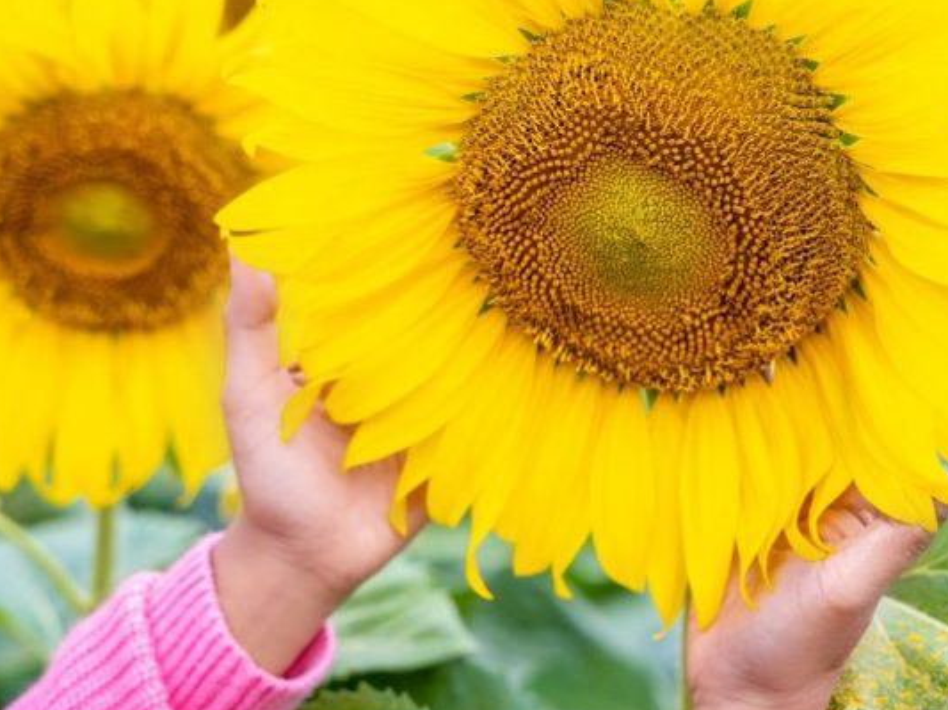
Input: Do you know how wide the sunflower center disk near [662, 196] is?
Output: Just about 15.0 cm.
